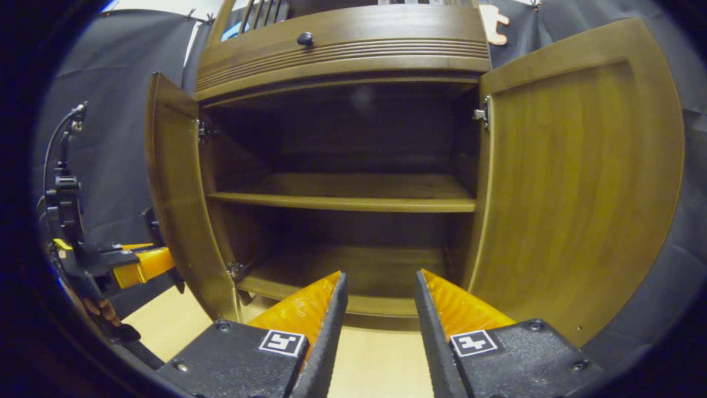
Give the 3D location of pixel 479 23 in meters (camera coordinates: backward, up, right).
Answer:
(-0.233, 0.319, 0.194)

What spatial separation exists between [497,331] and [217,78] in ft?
1.806

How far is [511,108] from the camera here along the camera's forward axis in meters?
0.208

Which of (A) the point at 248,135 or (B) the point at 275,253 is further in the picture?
(B) the point at 275,253

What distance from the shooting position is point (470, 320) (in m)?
0.084

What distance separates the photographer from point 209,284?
0.425 m

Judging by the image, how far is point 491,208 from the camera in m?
0.291

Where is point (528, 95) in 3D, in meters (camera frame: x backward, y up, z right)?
(-0.168, 0.118, 0.177)

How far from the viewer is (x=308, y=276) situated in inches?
24.23

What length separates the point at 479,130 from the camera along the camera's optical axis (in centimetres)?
31.8

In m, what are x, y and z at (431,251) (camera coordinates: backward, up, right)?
(-0.716, -0.198, 0.248)

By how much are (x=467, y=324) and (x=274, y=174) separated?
0.672 m

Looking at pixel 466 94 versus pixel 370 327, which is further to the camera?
pixel 370 327

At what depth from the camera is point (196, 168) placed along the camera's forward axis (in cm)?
41.4

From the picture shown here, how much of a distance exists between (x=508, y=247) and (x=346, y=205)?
258 millimetres

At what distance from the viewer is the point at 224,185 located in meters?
0.510

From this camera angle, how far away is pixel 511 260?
23.2 centimetres

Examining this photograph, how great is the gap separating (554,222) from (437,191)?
28.2 centimetres

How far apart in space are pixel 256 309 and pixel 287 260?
20.9 cm

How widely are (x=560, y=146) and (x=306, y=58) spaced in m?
0.372

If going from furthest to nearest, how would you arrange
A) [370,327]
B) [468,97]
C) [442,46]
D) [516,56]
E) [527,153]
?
[516,56] → [370,327] → [468,97] → [442,46] → [527,153]

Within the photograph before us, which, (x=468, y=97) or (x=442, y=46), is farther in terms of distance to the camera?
(x=468, y=97)

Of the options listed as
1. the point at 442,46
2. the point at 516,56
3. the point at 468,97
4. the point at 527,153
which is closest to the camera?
the point at 527,153
